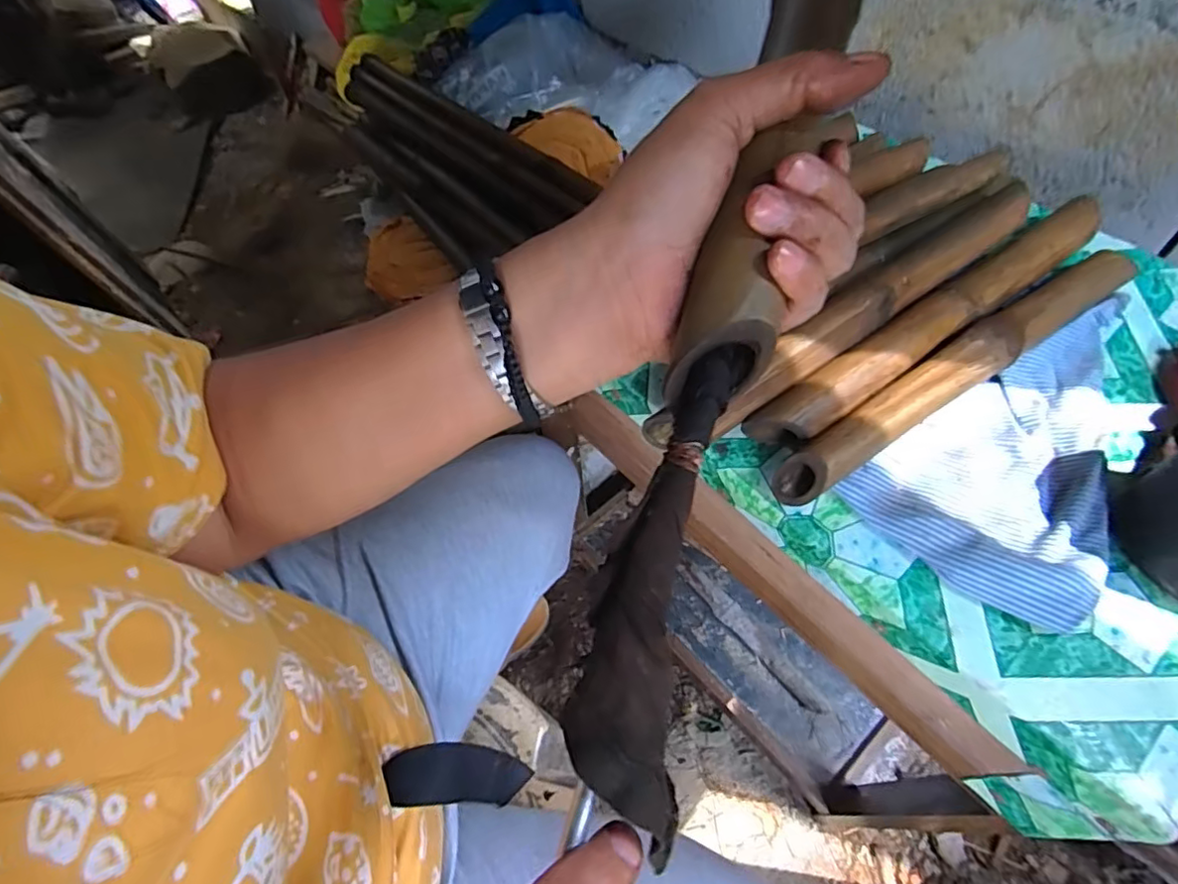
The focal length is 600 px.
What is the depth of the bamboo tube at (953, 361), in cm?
41.8
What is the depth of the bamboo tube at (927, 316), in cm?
42.9
